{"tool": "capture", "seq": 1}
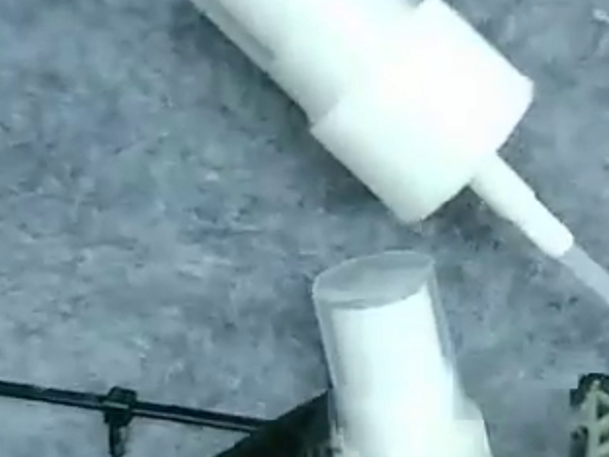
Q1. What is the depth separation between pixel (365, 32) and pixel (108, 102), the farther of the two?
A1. About 2.4 cm.

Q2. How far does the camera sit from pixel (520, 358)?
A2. It's 13.1 cm away.

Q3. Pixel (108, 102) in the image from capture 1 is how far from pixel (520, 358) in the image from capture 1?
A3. Best guess: 7.0 cm.

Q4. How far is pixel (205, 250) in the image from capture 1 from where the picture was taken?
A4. 13.0 cm.

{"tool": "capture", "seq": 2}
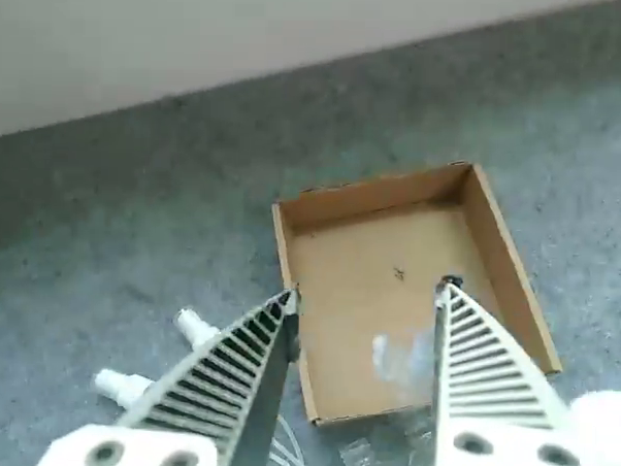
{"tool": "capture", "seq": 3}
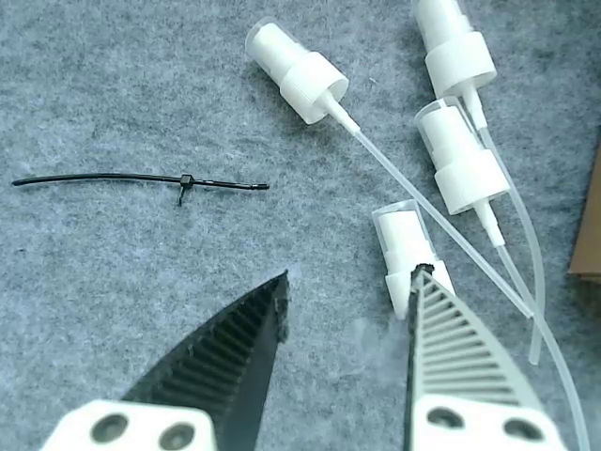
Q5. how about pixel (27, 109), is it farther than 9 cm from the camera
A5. Yes.

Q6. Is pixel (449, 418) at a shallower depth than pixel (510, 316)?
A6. Yes.

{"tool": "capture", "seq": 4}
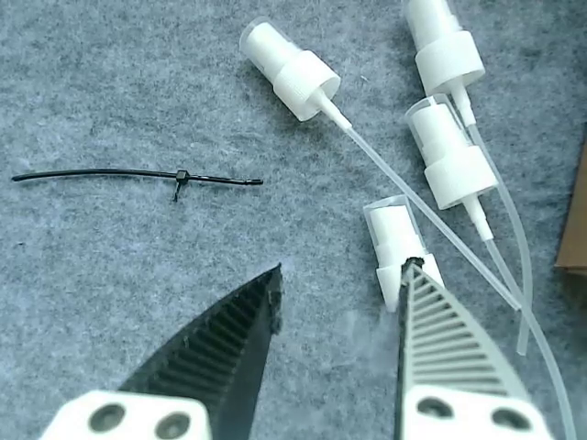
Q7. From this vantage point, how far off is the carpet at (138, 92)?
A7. Around 18.4 cm.

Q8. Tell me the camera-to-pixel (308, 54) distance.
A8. Around 16.2 cm.

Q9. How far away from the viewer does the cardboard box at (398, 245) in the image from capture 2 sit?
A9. The camera is 36.1 cm from the cardboard box at (398, 245) in the image from capture 2.

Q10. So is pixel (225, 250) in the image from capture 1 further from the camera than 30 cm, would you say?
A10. No.

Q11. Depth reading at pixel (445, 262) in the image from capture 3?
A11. About 16.6 cm from the camera.

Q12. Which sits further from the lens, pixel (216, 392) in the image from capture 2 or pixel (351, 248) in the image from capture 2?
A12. It's pixel (351, 248) in the image from capture 2.

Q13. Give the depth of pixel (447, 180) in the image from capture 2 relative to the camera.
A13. It's roughly 35.7 cm from the lens.

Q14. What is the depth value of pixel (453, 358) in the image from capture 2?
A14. 9.8 cm.

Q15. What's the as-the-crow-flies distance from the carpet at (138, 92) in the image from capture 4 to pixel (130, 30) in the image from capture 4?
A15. Approximately 3.0 cm.

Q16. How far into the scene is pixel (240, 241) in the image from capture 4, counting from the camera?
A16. It's 17.2 cm away.

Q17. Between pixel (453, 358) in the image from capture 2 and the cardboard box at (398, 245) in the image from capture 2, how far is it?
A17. approx 26.6 cm

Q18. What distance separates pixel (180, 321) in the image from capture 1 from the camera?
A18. It's about 13.4 cm away.

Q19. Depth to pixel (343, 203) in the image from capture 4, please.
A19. 17.1 cm, roughly.

